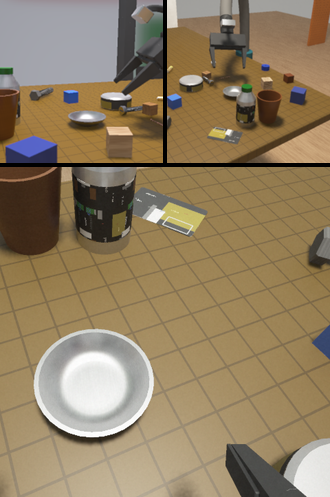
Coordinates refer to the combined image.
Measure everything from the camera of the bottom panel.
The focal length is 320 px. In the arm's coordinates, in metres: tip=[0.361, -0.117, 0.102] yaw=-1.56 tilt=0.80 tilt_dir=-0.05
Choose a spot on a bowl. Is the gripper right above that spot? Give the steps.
Bowl: pixel (93, 383)
Spot straight below the gripper: (100, 488)
Offset right in the picture ≈ -0.008 m
Offset up in the picture ≈ 0.069 m
Picture right, in the arm's axes = (cos(yaw), sin(yaw)) = (cos(-1.56), sin(-1.56)) = (0.011, -1.000)
Picture up, in the arm's axes = (-sin(yaw), cos(yaw)) = (1.000, 0.011)
Move = offset right × picture right + offset up × picture up = -0.008 × (0.011, -1.000) + 0.069 × (1.000, 0.011) = (0.069, 0.009) m
Target = tip + move = (0.361, -0.117) + (0.069, 0.009) = (0.430, -0.108) m
Distance to move = √(0.069² + 0.009²) = 0.070 m
Lined up (within 0.02 m)? 0.070 ≥ 0.02, so no
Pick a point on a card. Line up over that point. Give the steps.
Card: pixel (167, 212)
Spot straight below the gripper: (100, 488)
Offset right in the picture ≈ 0.062 m
Offset up in the picture ≈ 0.284 m
Picture right, in the arm's axes = (cos(yaw), sin(yaw)) = (cos(-1.56), sin(-1.56)) = (0.011, -1.000)
Picture up, in the arm's axes = (-sin(yaw), cos(yaw)) = (1.000, 0.011)
Move = offset right × picture right + offset up × picture up = 0.062 × (0.011, -1.000) + 0.284 × (1.000, 0.011) = (0.285, -0.059) m
Target = tip + move = (0.361, -0.117) + (0.285, -0.059) = (0.646, -0.176) m
Distance to move = √(0.285² + (-0.059)²) = 0.291 m
Already lined up (within 0.02 m)? 0.291 ≥ 0.02, so no
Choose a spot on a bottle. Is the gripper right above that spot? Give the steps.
Bottle: pixel (103, 207)
Spot straight below the gripper: (100, 488)
Offset right in the picture ≈ -0.008 m
Offset up in the picture ≈ 0.210 m
Picture right, in the arm's axes = (cos(yaw), sin(yaw)) = (cos(-1.56), sin(-1.56)) = (0.011, -1.000)
Picture up, in the arm's axes = (-sin(yaw), cos(yaw)) = (1.000, 0.011)
Move = offset right × picture right + offset up × picture up = -0.008 × (0.011, -1.000) + 0.210 × (1.000, 0.011) = (0.210, 0.010) m
Target = tip + move = (0.361, -0.117) + (0.210, 0.010) = (0.571, -0.107) m
Distance to move = √(0.210² + 0.010²) = 0.210 m
Lined up (within 0.02 m)? 0.210 ≥ 0.02, so no
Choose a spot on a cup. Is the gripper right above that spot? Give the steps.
Cup: pixel (23, 205)
Spot straight below the gripper: (100, 488)
Offset right in the picture ≈ -0.071 m
Offset up in the picture ≈ 0.197 m
Picture right, in the arm's axes = (cos(yaw), sin(yaw)) = (cos(-1.56), sin(-1.56)) = (0.011, -1.000)
Picture up, in the arm's axes = (-sin(yaw), cos(yaw)) = (1.000, 0.011)
Move = offset right × picture right + offset up × picture up = -0.071 × (0.011, -1.000) + 0.197 × (1.000, 0.011) = (0.196, 0.073) m
Target = tip + move = (0.361, -0.117) + (0.196, 0.073) = (0.557, -0.044) m
Distance to move = √(0.196² + 0.073²) = 0.209 m
Lined up (within 0.02 m)? 0.209 ≥ 0.02, so no
